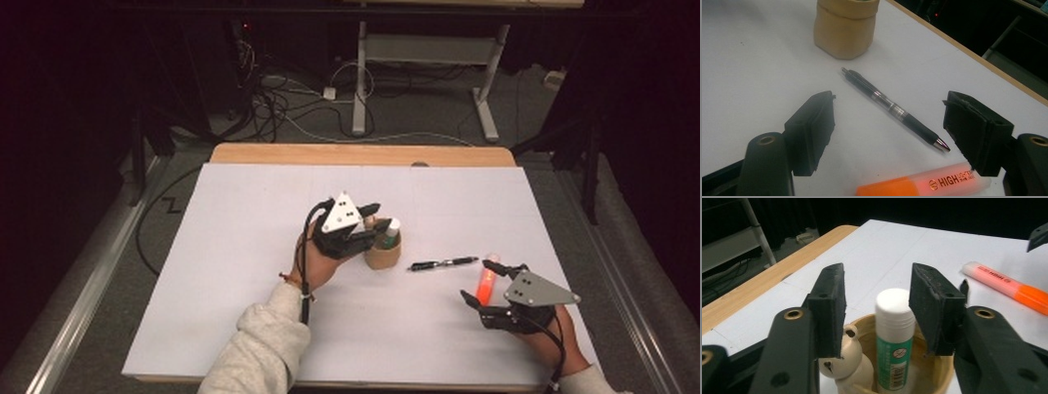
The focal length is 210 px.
> How far does the upright white-capped green glue stick at 894,339 sit from the spot at pixel 877,213?
122.1cm
> Tell me whether the upright white-capped green glue stick at 894,339 is closer to the camera than the spot at pixel 845,361. True or false?
false
> Check if the spot at pixel 910,249 is closer to camera than the spot at pixel 722,223. True or false?
true
> Where along the depth axis is the spot at pixel 877,213, counting from the camera?
124.3cm
> Which one's further back, the spot at pixel 1036,318 or the spot at pixel 1018,244?
the spot at pixel 1018,244
> Tell me the distance from the viewpoint to the spot at pixel 750,295.
35.5cm
> Can you estimate how far the spot at pixel 750,295 is from the spot at pixel 1036,318?
41.5cm
